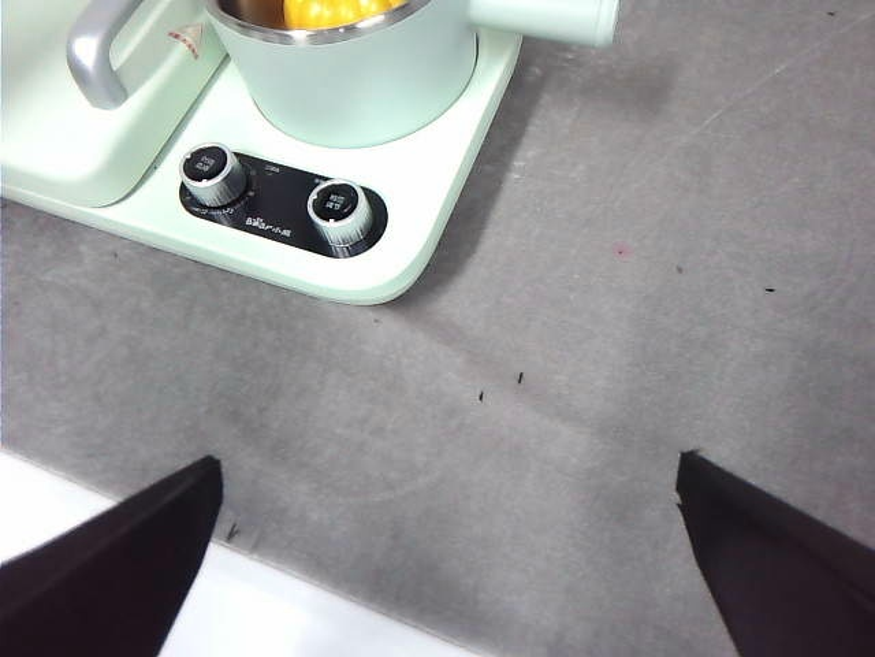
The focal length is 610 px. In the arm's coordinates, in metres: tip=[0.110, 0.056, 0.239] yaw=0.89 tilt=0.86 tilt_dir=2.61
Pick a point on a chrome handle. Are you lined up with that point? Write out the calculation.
Chrome handle: at (99, 23)
Where the gripper would land, going straight down: (517, 582)
Error right in the image: about -0.217 m
Error up in the image: about 0.284 m
Image right, in the arm's axes = (cos(yaw), sin(yaw)) = (cos(0.89), sin(0.89)) = (0.629, 0.777)
Image up, in the arm's axes = (-sin(yaw), cos(yaw)) = (-0.777, 0.629)
Move = error right * image right + error up * image up = -0.217 * (0.629, 0.777) + 0.284 * (-0.777, 0.629) = (-0.357, 0.010) m
Goal = tip + move = (0.110, 0.056) + (-0.357, 0.010) = (-0.247, 0.066) m
Length of the move = sqrt((-0.357)^2 + 0.010^2) = 0.357 m
Lined up (within 0.02 m)? 0.357 >= 0.02, so no
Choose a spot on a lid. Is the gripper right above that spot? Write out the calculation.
Lid: at (71, 151)
Where the gripper would land, going straight down: (517, 582)
Error right in the image: about -0.244 m
Error up in the image: about 0.227 m
Image right, in the arm's axes = (cos(yaw), sin(yaw)) = (cos(0.89), sin(0.89)) = (0.629, 0.777)
Image up, in the arm's axes = (-sin(yaw), cos(yaw)) = (-0.777, 0.629)
Move = error right * image right + error up * image up = -0.244 * (0.629, 0.777) + 0.227 * (-0.777, 0.629) = (-0.330, -0.047) m
Goal = tip + move = (0.110, 0.056) + (-0.330, -0.047) = (-0.220, 0.009) m
Length of the move = sqrt((-0.330)^2 + (-0.047)^2) = 0.333 m
Lined up (within 0.02 m)? 0.333 >= 0.02, so no
